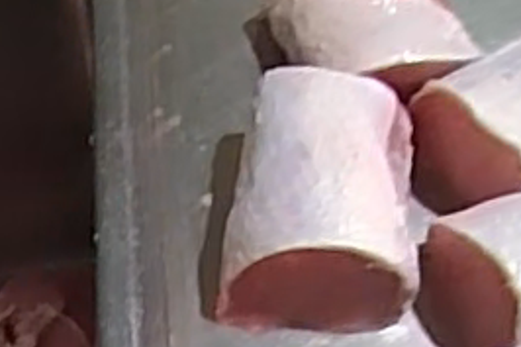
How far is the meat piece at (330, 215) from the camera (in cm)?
71.6
